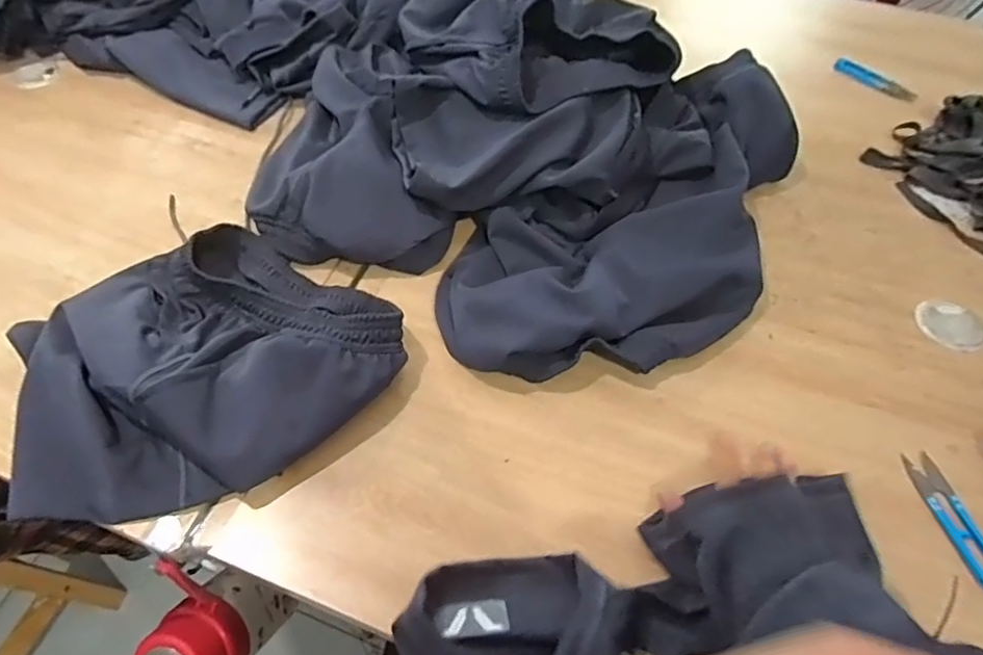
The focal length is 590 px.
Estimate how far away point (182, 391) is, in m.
0.521
